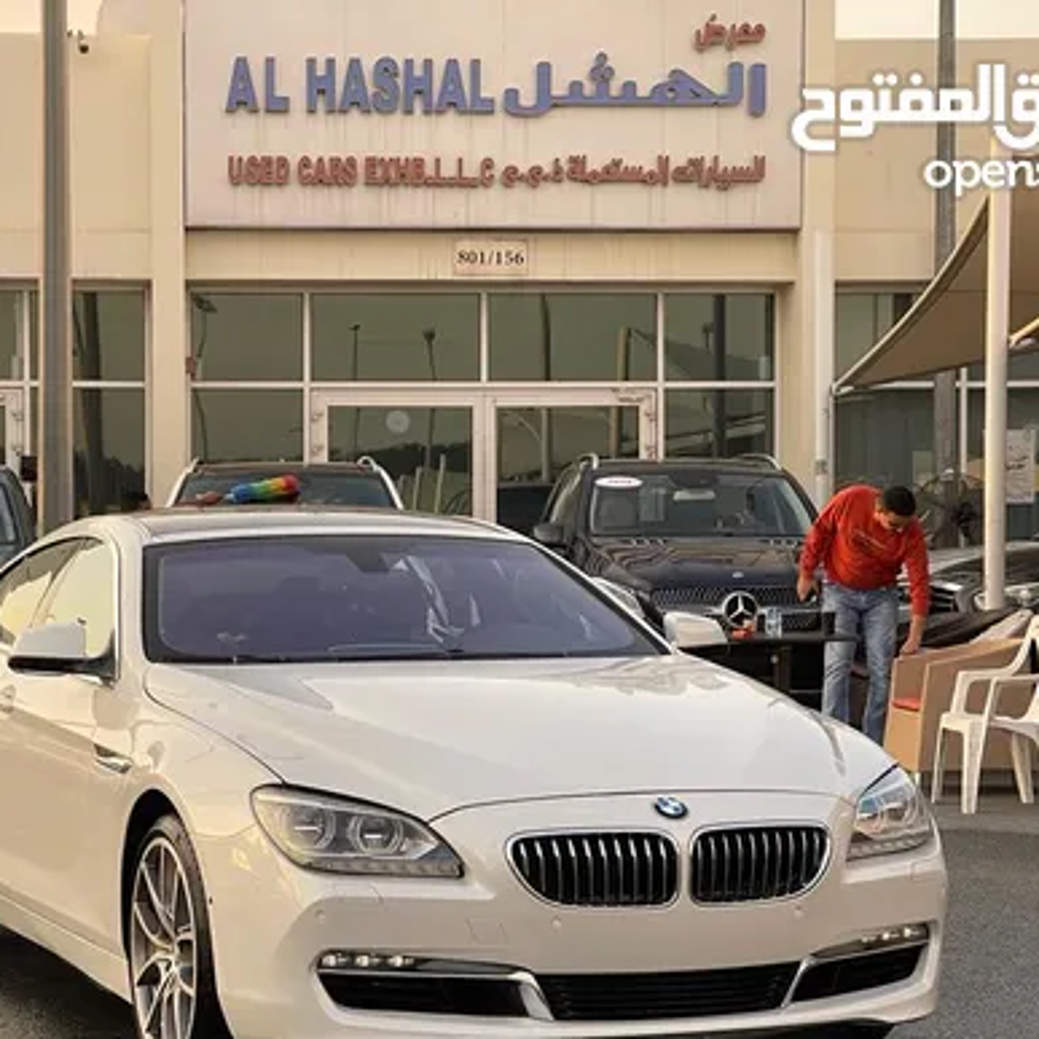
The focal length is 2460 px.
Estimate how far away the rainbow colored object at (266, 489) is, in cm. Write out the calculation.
Endpoints: (223, 495), (300, 492)
Real size ≈ 39.4 cm
Size in the image = √((300 − 223)² + (495 − 492)²) = 77 px
Depth = focal length × real size ÷ size in the image = 2460 × 39.4 ÷ 77 = 1258.8 cm
